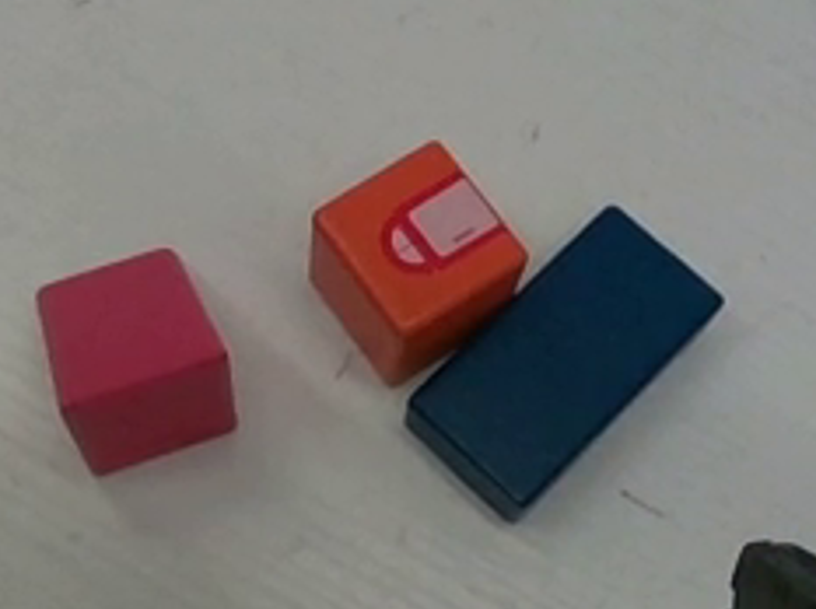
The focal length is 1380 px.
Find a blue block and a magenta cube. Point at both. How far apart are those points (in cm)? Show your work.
Blue block: pixel (565, 358), depth ≈ 25.8 cm
Magenta cube: pixel (134, 358), depth ≈ 23.5 cm
Difference across the image ≈ 7.7 cm
Depth difference = 25.8 − 23.5 = 2.3 cm
Distance = √(difference across the image² + depth difference²) = √(7.7² + 2.3²) = 8.0 cm
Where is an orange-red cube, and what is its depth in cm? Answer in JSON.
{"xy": [418, 260], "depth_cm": 24.7}
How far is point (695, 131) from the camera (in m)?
0.291
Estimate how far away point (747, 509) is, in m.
0.264
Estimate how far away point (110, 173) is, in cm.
28.5
